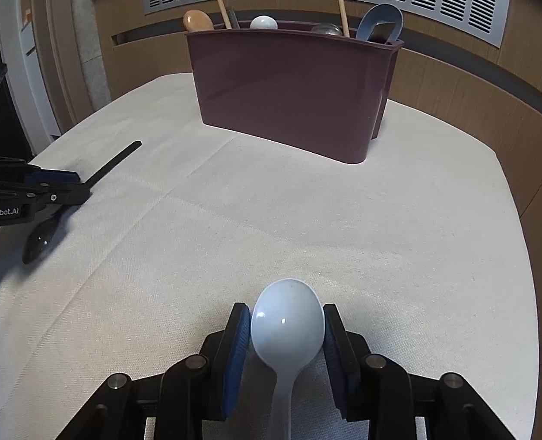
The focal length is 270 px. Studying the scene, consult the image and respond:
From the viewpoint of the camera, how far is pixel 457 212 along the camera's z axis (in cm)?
17.5

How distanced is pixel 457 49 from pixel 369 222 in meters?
0.284

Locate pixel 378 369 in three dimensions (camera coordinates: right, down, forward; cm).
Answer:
(3.3, 4.5, 6.7)

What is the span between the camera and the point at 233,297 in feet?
0.432

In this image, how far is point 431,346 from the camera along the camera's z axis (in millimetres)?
107

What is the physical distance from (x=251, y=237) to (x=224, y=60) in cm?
15.7

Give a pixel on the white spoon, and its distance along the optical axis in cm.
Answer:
(286, 331), 10.3 cm

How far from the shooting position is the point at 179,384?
6.3 cm

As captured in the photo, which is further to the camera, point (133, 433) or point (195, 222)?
point (195, 222)

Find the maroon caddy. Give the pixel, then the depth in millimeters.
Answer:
(289, 84), 188 millimeters

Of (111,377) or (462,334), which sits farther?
(462,334)

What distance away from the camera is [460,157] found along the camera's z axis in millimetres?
235

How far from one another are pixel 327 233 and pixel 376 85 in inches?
4.42

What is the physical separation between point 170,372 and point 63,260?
14.4 cm

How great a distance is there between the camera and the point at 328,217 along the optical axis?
17.0cm

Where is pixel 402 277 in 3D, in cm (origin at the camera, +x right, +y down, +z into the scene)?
(7.6, 3.2, 13.7)

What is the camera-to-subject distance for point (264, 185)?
0.192 meters

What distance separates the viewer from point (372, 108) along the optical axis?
0.577 feet
